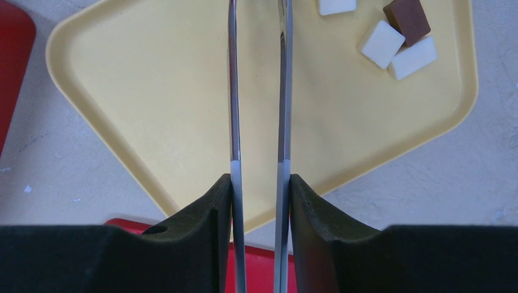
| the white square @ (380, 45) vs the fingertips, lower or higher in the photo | higher |
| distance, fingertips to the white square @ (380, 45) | 144 millimetres |
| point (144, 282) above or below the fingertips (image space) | below |
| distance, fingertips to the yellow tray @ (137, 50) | 134 millimetres |
